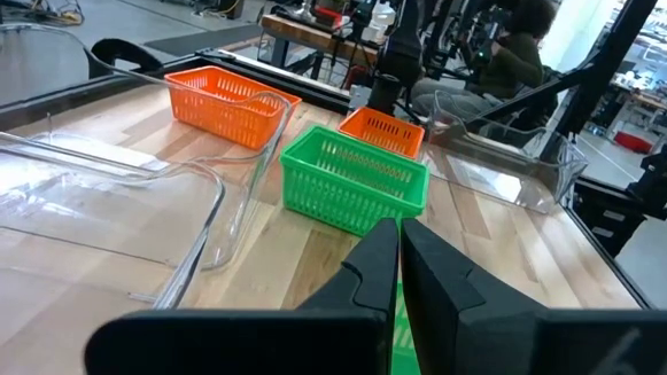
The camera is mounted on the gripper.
Do you know how wide the green basket located at (353, 185) is (cm)? Tell me briefly. Around 15.1 cm, I'd say.
